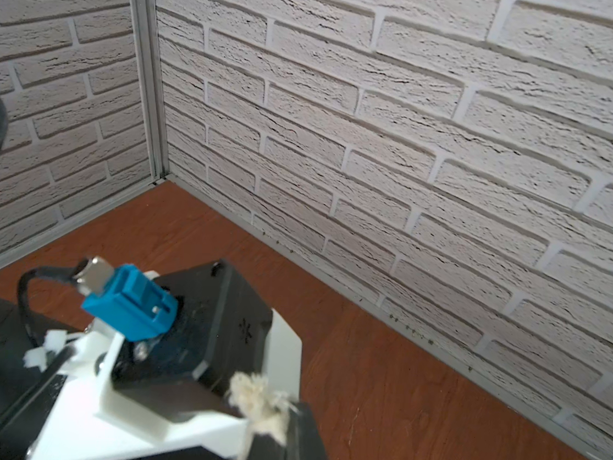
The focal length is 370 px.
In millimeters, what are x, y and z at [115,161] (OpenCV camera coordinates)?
(-439, -147, 821)

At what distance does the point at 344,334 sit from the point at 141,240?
43.3 centimetres

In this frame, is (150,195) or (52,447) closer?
(52,447)

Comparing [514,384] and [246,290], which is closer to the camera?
[246,290]

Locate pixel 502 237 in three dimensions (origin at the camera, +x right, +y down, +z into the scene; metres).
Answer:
(0.270, 0.009, 0.529)

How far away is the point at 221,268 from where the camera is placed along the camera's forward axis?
99 mm

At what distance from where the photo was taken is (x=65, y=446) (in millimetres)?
116

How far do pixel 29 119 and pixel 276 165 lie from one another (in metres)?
0.448

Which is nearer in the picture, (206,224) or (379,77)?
(379,77)

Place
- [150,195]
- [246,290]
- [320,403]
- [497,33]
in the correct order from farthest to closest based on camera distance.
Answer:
[150,195] → [320,403] → [497,33] → [246,290]

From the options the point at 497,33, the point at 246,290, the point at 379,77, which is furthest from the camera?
the point at 379,77

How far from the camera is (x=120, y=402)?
9.1cm

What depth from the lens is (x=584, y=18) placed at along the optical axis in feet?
1.219

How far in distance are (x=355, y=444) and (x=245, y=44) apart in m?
0.606

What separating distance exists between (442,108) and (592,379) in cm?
41.9

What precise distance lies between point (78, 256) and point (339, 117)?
534 millimetres

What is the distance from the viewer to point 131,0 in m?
0.687

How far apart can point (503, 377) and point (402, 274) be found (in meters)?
0.222

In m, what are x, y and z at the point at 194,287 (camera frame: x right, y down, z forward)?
(-0.030, 0.014, 0.097)

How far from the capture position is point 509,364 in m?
0.619

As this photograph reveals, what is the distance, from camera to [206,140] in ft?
2.628

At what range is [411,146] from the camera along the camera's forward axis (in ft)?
1.770

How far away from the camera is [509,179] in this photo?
48.5 centimetres
